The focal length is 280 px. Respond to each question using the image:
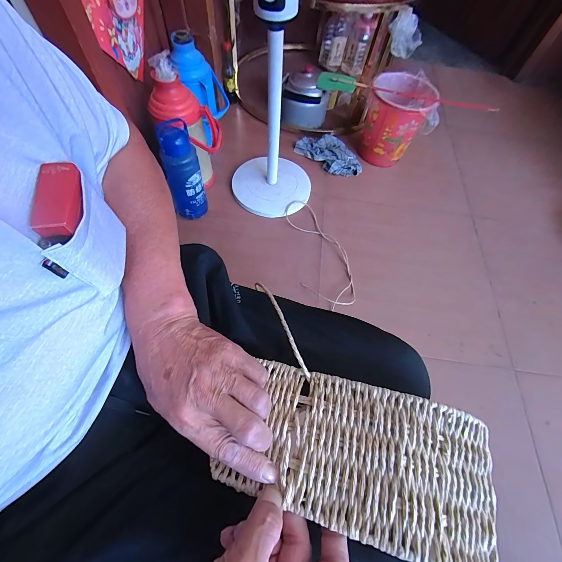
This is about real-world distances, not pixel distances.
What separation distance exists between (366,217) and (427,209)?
9.48 inches

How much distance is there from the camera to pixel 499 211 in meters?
1.117

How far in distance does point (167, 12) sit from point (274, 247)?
0.821 meters

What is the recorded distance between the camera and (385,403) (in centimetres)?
25.8

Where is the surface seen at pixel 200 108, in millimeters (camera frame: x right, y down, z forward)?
(-242, -520, 828)

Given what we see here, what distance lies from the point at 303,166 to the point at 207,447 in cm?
110.6

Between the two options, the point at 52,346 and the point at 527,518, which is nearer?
the point at 52,346

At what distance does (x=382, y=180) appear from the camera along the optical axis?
1.141 m

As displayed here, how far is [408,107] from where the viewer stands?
975 millimetres

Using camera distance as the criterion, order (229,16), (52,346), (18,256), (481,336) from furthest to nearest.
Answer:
(229,16) > (481,336) > (52,346) > (18,256)

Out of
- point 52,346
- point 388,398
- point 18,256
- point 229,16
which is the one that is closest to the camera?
point 18,256

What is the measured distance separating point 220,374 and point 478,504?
24.2 cm

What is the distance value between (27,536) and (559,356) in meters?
1.218

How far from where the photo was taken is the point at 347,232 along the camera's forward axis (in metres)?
1.023

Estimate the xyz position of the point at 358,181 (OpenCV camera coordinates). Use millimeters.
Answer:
(321, -414, 1142)

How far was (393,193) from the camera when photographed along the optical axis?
1.102 m

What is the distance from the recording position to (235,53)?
3.933 ft

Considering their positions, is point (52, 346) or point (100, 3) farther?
point (100, 3)

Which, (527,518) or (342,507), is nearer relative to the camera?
(342,507)

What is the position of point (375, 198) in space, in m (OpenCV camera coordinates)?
(0.376, -0.327, 1.093)

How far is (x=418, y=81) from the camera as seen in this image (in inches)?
41.92

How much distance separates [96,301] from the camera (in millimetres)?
260

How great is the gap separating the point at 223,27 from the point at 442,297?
1311mm
